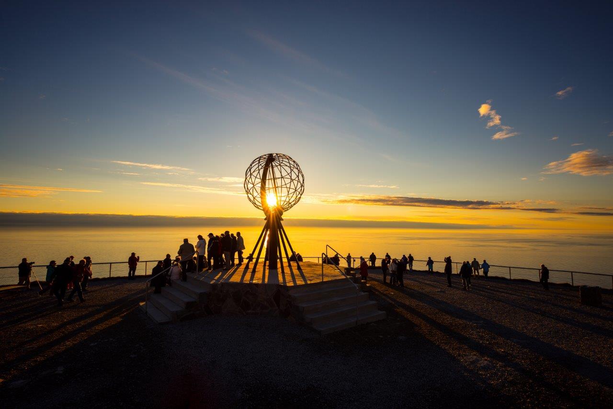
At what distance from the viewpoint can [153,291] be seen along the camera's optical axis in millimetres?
13539

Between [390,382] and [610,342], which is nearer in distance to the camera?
[390,382]

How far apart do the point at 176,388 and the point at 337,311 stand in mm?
5778

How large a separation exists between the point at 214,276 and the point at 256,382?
24.0ft

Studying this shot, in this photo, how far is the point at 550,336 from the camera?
29.2ft

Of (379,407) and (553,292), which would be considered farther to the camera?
(553,292)

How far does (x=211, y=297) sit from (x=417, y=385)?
7.75 meters

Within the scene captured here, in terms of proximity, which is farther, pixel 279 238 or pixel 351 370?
pixel 279 238

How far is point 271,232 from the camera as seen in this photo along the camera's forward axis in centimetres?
1462

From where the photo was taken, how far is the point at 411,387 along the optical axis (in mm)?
6016

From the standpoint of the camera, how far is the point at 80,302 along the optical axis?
40.2 feet

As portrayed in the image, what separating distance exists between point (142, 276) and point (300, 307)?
1488 centimetres

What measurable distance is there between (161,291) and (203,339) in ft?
18.1

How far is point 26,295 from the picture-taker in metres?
13.5

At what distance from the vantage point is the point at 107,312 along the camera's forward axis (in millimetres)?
11062

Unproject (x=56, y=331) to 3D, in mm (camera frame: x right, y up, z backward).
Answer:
(-7802, -3957, -8867)

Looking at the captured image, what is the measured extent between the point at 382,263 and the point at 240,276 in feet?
31.6

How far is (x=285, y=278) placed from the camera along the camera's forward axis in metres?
12.0

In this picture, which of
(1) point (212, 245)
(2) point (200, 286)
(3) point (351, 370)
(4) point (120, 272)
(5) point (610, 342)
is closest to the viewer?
(3) point (351, 370)

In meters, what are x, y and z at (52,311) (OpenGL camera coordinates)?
(-9.74, -4.11, -10.90)

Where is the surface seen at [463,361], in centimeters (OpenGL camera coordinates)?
(394, -396, -714)

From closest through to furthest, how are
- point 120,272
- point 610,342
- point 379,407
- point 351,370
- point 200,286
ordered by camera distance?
point 379,407, point 351,370, point 610,342, point 200,286, point 120,272

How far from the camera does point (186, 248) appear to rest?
13758 mm
